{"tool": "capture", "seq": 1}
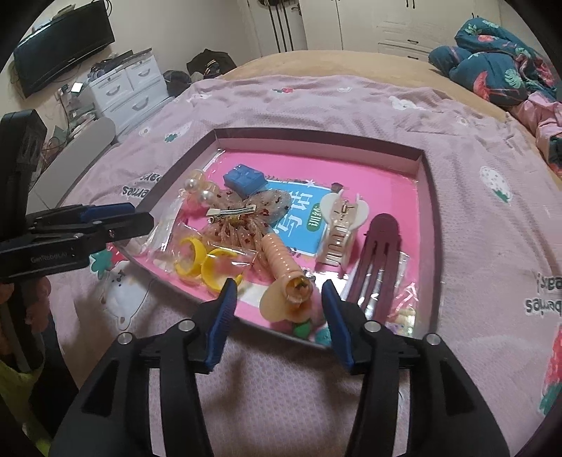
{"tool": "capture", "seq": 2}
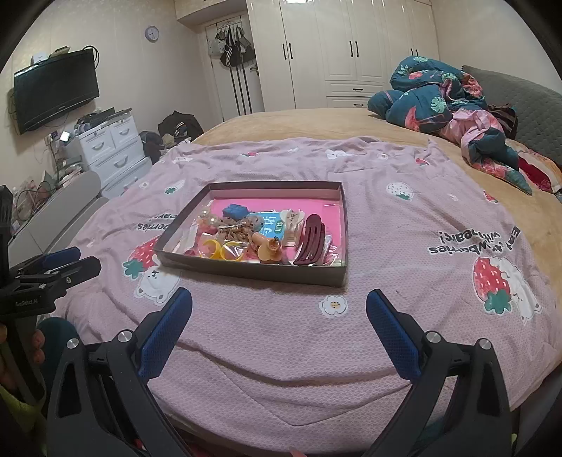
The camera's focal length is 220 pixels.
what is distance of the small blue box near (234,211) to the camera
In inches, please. 15.4in
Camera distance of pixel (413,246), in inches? 11.6in
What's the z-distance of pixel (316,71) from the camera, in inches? 80.2in
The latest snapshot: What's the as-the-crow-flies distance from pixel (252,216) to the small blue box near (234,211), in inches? 1.4in
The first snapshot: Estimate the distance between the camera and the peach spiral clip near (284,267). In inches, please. 5.5in
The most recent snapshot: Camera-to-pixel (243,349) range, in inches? 8.5in
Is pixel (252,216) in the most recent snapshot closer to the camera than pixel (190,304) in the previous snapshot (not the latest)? Nope
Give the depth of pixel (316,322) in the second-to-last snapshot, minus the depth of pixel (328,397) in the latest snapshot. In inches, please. -1.3in
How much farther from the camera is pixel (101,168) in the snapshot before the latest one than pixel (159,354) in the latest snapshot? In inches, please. 13.1in
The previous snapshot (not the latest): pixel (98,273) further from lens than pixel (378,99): Nope
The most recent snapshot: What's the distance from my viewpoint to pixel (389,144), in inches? 24.8in
